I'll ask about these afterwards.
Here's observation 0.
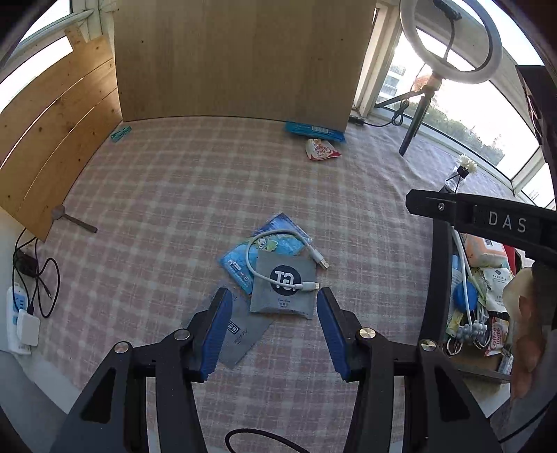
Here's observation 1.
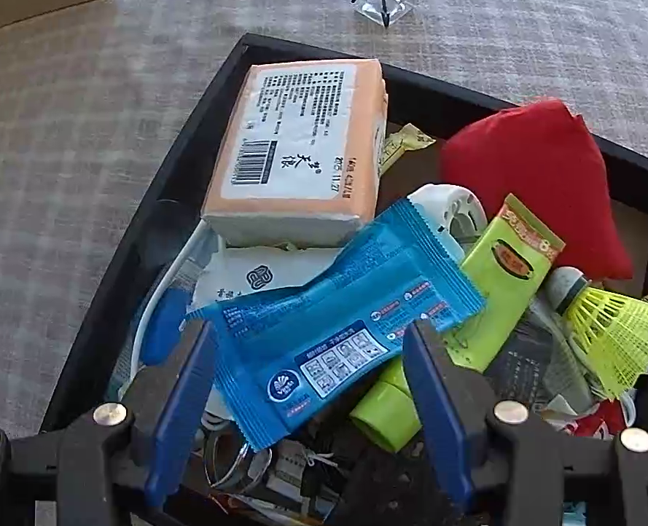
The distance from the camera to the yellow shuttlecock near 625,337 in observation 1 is 0.189 meters.
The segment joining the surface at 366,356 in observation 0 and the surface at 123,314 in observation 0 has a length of 0.275 meters.
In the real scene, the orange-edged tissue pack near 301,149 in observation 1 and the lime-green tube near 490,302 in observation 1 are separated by 0.122 meters, point to point.
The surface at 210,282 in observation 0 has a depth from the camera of 0.245 meters.
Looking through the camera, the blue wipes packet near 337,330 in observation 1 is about 0.197 meters away.
